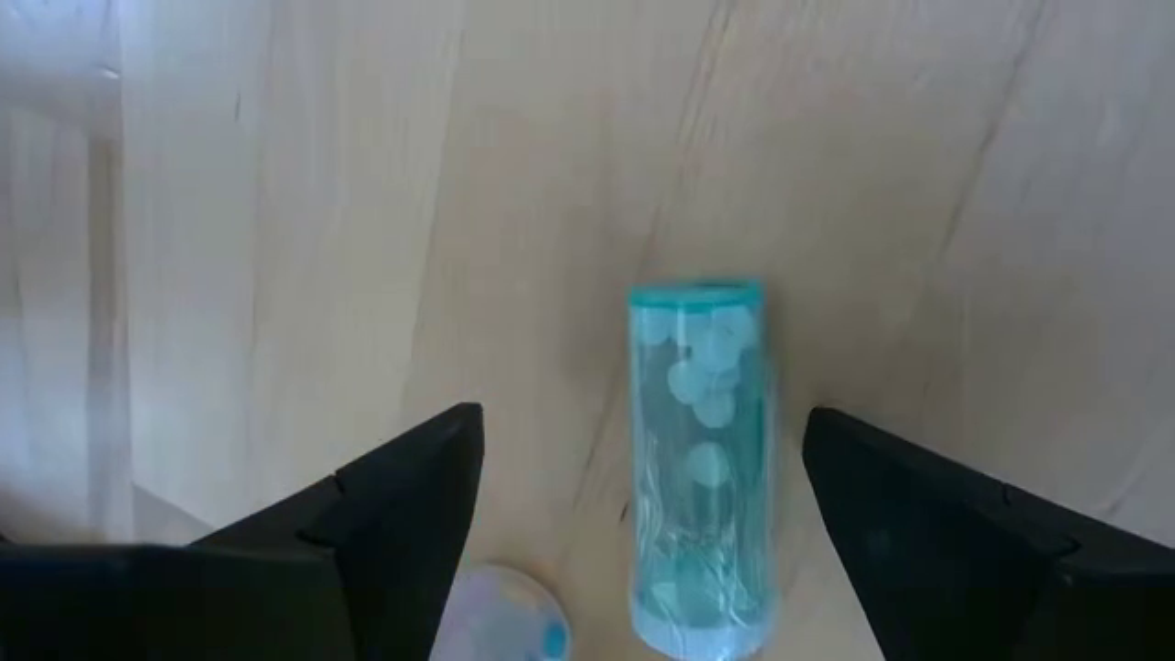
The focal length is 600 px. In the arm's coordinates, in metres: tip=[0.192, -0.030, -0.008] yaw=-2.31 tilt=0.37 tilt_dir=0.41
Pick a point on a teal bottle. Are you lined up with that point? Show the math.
Teal bottle: pixel (700, 465)
Spot straight below the gripper: (647, 439)
Gap right in the picture: about 0.011 m
Gap up in the picture: about 0.002 m
Picture right, in the arm's axes = (cos(yaw), sin(yaw)) = (cos(-2.31), sin(-2.31)) = (-0.674, -0.739)
Picture up, in the arm's axes = (-sin(yaw), cos(yaw)) = (0.739, -0.674)
Move = gap right * picture right + gap up * picture up = 0.011 * (-0.674, -0.739) + 0.002 * (0.739, -0.674) = (-0.006, -0.009) m
Target = tip + move = (0.192, -0.030) + (-0.006, -0.009) = (0.186, -0.039) m
Distance to move = sqrt((-0.006)^2 + (-0.009)^2) = 0.011 m
Lined up (within 0.02 m)? 0.011 < 0.02, so yes
